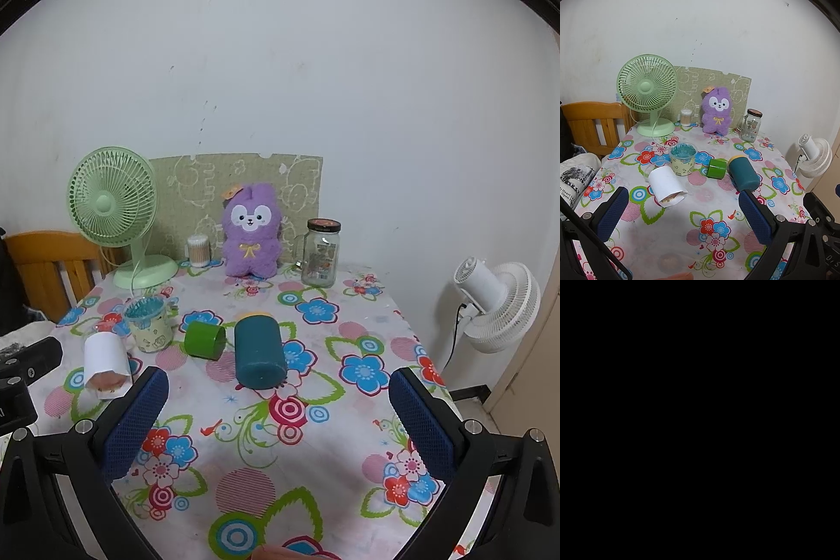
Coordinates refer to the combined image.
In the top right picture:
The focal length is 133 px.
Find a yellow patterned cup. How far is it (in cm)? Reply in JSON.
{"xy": [683, 159], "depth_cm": 32.9}
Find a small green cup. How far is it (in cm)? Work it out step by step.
Pixel: (717, 168)
Edges: (714, 179), (718, 159)
Apparent span = √((718 - 714)² + (179 - 159)²) = 20 px
Actual span ≈ 5.6 cm
Depth = focal length · actual span / apparent span = 133 · 5.6 / 20 = 37.2 cm
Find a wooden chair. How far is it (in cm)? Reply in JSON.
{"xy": [593, 125], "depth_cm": 68.5}
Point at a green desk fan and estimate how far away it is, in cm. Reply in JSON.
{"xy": [648, 94], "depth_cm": 40.9}
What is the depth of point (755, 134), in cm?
52.9
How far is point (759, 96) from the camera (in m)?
0.575
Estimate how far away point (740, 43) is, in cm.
42.9
